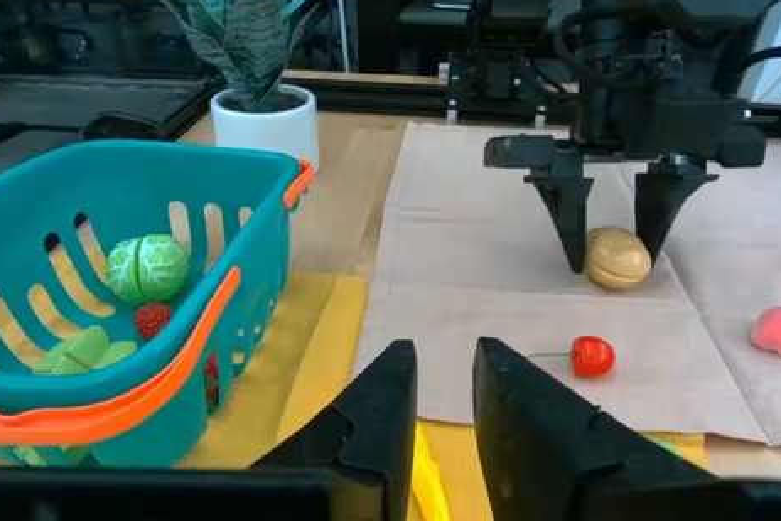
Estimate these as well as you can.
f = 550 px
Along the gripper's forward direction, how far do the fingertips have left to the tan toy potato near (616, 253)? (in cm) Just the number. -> 26.4
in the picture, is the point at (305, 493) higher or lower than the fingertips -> Lower
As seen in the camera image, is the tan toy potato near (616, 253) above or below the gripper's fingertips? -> Above
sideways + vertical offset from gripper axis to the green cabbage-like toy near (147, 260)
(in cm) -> 16.8 left, 6.0 down
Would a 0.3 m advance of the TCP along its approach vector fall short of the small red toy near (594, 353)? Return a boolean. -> False
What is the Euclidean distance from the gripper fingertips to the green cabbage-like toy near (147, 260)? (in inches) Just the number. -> 11.6
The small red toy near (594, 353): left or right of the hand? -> right
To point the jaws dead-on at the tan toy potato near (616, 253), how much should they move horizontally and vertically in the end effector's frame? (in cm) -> 14.6 right, 6.6 down
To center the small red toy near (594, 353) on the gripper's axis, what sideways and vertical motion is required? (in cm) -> 10.7 right, 9.9 down
